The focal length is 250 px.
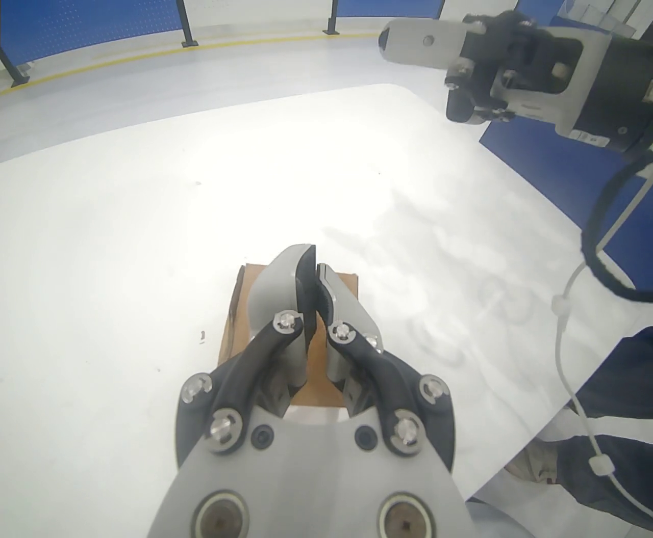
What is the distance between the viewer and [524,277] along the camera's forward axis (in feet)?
0.93

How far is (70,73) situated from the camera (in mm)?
1807

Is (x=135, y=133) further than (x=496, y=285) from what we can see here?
Yes

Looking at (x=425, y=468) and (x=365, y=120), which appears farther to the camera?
(x=365, y=120)

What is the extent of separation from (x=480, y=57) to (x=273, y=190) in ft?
0.83

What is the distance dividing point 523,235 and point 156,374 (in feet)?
1.49

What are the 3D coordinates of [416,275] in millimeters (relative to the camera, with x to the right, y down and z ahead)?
(112, 8, 274)

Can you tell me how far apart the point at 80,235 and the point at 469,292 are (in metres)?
0.45

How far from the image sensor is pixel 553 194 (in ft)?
1.21

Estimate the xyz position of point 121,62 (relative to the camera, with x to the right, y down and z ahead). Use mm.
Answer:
(-1678, -1773, 1909)

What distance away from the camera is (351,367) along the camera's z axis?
0.08m

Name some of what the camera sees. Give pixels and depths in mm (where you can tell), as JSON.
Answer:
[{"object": "small brown carton", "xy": [326, 380]}, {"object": "white table", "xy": [153, 230], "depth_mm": 279}]

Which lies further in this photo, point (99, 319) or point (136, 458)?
point (99, 319)

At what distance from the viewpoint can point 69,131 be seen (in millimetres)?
1406

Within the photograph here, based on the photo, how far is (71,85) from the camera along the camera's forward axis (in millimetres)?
1701

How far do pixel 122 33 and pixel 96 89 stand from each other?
0.71 meters

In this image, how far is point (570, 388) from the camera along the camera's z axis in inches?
8.66

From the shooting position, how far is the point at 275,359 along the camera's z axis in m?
0.08
